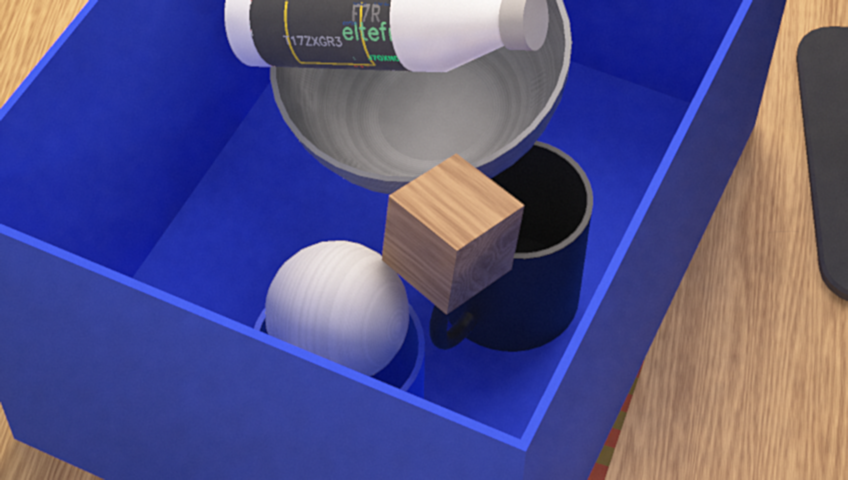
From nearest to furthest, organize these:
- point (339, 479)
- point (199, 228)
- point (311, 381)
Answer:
point (311, 381)
point (339, 479)
point (199, 228)

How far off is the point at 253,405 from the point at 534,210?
28.0cm

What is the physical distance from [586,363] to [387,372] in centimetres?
19.8

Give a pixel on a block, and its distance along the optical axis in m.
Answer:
(451, 232), 0.813 m

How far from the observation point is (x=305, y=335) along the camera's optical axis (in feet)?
2.75

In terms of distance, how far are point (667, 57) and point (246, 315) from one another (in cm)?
31.3

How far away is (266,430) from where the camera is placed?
813mm

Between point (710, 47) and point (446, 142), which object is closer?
point (446, 142)

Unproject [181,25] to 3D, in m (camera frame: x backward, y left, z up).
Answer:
(-0.967, 0.136, 0.120)

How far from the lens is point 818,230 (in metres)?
1.05

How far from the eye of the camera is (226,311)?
1016 mm

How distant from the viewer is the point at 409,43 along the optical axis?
84.7 centimetres

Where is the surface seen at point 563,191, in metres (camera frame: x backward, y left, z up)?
(-0.988, -0.080, 0.028)

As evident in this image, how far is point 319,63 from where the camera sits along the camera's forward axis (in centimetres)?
88.6

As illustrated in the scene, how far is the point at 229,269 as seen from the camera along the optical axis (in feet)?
3.39

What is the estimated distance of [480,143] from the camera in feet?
3.15

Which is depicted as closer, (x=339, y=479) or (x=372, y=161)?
(x=339, y=479)

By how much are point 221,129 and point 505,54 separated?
0.659ft
